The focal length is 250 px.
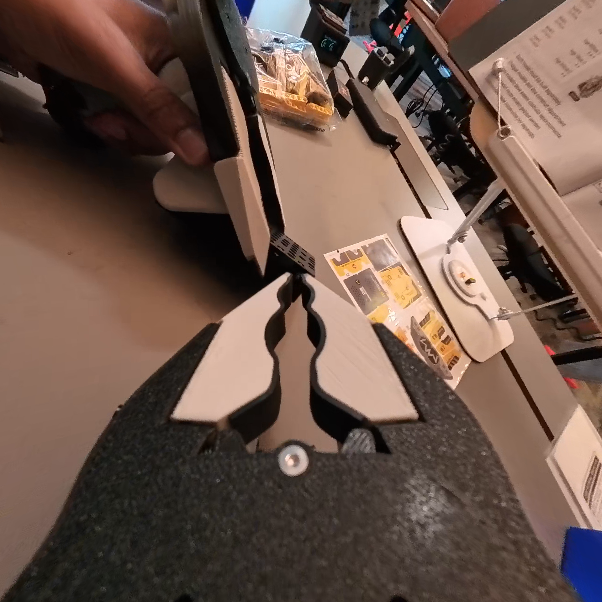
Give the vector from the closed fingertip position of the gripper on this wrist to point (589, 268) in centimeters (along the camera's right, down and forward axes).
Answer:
(24.0, -1.2, 5.7)

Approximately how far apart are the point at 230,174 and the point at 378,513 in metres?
0.139

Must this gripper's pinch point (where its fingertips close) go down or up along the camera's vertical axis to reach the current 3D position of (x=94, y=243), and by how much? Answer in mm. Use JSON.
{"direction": "up", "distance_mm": 20}

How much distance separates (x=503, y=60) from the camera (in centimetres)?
26.7

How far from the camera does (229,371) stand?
0.252 feet

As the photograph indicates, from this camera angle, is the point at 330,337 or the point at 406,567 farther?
the point at 330,337

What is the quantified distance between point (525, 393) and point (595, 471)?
0.156 m

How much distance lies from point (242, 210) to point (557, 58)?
0.352 m

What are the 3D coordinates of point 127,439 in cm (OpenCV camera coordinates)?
(-4.1, 3.2, 5.9)

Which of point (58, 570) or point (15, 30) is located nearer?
point (58, 570)

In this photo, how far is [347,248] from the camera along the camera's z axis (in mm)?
282

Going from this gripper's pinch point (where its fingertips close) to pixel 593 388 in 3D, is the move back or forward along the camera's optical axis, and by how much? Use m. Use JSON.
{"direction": "forward", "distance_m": 2.454}

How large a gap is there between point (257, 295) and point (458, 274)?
0.360 m

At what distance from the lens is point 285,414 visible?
0.557 feet

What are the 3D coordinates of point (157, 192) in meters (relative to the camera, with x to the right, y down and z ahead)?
(-0.082, -0.062, 0.144)

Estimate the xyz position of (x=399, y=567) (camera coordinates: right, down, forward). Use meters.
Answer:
(0.015, 0.042, 0.039)

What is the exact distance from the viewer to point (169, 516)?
4.4 centimetres

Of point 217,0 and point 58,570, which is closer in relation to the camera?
point 58,570

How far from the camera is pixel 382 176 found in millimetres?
406

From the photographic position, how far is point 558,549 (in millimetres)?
251

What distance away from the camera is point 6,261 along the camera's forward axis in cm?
12.9

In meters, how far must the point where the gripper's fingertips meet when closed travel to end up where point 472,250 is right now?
0.458

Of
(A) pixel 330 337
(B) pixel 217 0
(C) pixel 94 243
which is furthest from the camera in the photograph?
(C) pixel 94 243

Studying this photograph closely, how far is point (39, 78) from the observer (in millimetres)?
143

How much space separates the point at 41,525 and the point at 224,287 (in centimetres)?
13.9

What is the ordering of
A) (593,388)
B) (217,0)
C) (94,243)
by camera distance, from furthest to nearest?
(593,388) > (94,243) > (217,0)

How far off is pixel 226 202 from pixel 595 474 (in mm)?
583
